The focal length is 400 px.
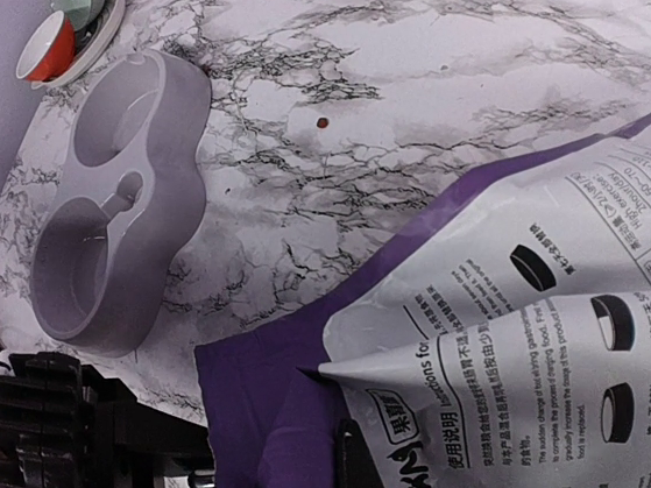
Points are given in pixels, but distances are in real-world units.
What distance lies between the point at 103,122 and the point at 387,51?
0.30 meters

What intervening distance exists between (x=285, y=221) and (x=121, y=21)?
17.23 inches

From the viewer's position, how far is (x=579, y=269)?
0.331 feet

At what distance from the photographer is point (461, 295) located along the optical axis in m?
0.12

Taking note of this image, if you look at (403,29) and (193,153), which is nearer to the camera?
(403,29)

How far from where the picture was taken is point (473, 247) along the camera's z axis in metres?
0.12

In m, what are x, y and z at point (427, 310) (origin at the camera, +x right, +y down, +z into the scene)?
(0.034, 0.022, 0.129)

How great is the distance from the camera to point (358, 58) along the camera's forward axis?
0.31 meters

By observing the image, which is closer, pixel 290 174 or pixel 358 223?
pixel 358 223

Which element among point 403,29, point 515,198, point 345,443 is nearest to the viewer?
point 345,443

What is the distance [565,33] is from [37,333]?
611mm

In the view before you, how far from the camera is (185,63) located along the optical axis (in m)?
0.34

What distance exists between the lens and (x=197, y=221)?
32.2cm

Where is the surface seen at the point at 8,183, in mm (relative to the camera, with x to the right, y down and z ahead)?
(-490, -90, 483)

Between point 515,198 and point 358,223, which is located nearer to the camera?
point 515,198

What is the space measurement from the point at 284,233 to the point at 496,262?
7.83 inches

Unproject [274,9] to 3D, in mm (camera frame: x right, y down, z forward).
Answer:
(-53, -239, 361)

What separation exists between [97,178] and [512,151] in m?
0.34

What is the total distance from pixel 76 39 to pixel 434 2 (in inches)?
20.13

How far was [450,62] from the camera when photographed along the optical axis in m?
0.28

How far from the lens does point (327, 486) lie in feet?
0.24

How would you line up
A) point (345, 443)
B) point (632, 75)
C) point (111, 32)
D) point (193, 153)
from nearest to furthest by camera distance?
point (345, 443) → point (632, 75) → point (193, 153) → point (111, 32)

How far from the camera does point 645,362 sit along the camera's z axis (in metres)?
0.08
